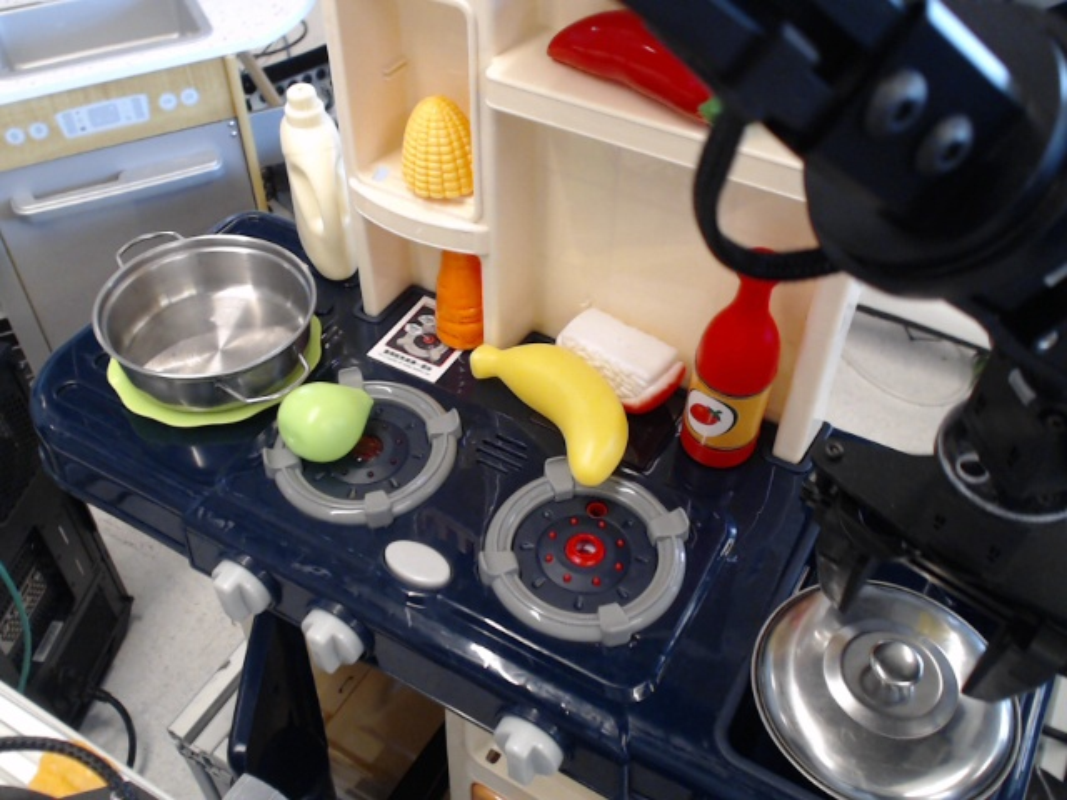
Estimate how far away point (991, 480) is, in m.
0.259
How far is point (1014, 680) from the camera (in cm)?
31.1
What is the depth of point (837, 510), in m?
0.323
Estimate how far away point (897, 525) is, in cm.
30.4
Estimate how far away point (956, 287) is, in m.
0.157
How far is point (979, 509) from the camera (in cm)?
25.7
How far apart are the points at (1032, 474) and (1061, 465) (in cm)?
0.6
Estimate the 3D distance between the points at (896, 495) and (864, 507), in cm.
1.9
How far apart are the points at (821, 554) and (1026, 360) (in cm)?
15.5
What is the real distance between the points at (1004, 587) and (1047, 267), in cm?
14.1
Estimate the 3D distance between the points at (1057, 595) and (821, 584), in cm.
8.2
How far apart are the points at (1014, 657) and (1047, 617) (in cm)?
1.5
